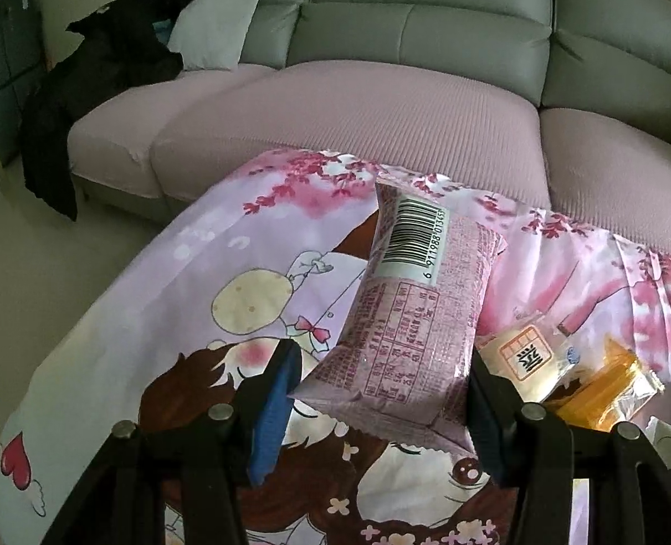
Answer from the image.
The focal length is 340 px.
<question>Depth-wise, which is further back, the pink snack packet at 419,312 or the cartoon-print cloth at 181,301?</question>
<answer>cartoon-print cloth</answer>
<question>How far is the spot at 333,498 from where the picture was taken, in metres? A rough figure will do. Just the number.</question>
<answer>0.17</answer>
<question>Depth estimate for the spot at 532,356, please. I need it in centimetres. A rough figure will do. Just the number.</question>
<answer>17</answer>
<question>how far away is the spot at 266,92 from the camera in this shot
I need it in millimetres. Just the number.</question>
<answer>654</answer>
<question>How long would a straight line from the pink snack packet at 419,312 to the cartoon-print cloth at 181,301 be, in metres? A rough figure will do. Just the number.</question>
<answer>0.23</answer>
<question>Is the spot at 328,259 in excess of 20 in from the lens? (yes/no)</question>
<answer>no</answer>
